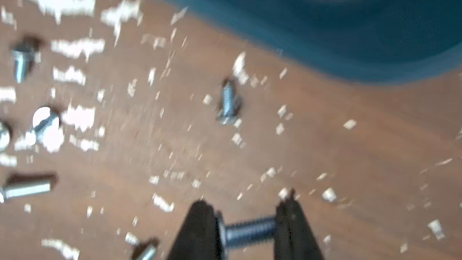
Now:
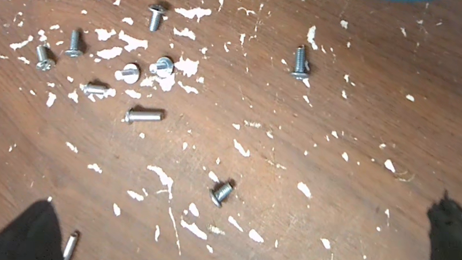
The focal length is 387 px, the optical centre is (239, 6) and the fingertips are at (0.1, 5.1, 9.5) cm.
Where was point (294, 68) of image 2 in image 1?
[221, 110]
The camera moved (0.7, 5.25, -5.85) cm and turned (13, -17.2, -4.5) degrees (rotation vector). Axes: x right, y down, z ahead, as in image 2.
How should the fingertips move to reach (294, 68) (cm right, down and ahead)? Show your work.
Match in image 1: (221, 110)
Lens distortion: small
Corrected for the turn = (221, 110) rotated by (-13, 17.2, 4.5) degrees = (331, 221)
Parallax in y = 221 - 68 = 153 px
Pixels from centre = 221 - 6 = 215 px
Depth = (focal length × move down - pixels from centre × move ahead) / parallax = (387 × 5.25 - 215 × (-5.85)) / 153 = (2031.75 - (-1257.75)) / 153 = 3289.5 / 153 = 21.5 cm
Right of the camera ≈ 3.1 cm
Down from the camera ≈ 3.2 cm
Offset = (right, down, depth) - fingertips = (3.1, 3.2, 21.5) - (0.1, 5.1, 9.5) = (3.0, -1.9, 12.0) cm
Between the fingers? no
